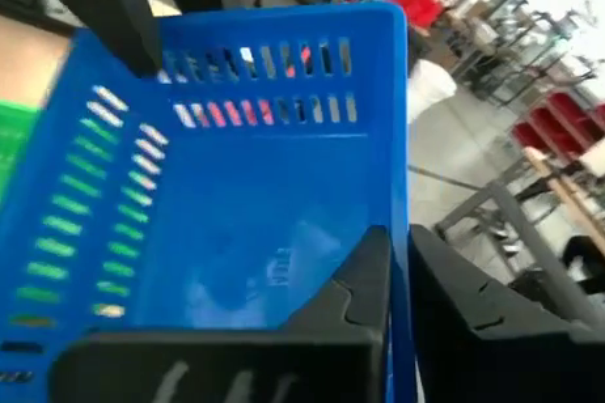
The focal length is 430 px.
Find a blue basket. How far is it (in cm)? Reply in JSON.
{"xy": [210, 175], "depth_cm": 17.7}
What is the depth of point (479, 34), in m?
3.522
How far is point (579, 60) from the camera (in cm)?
398.8
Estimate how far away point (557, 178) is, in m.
2.194
